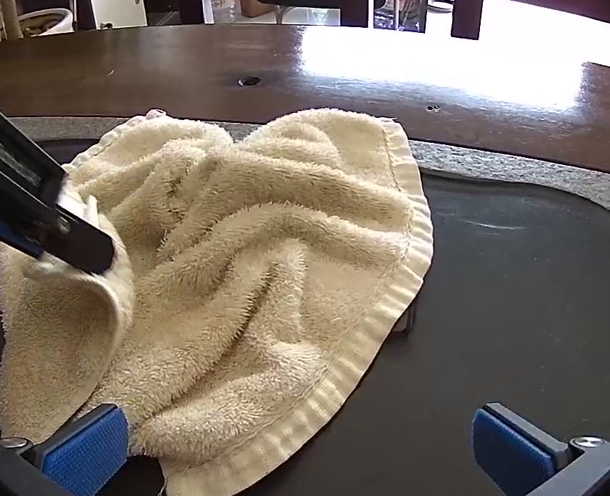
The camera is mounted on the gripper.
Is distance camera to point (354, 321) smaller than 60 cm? yes
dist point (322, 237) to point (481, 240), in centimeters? 9.2 cm
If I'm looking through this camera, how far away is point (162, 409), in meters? 0.210 m
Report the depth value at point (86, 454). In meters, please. 0.102 m
